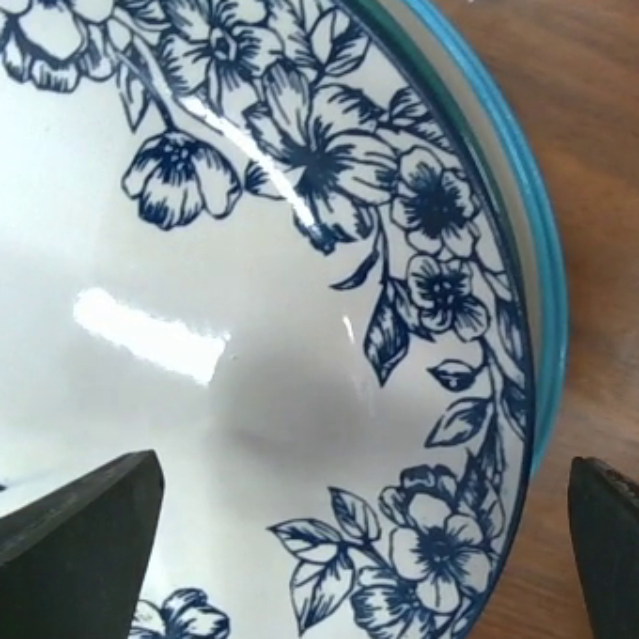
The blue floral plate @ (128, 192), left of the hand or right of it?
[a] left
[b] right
a
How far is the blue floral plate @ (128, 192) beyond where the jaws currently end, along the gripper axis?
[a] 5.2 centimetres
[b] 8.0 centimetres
a
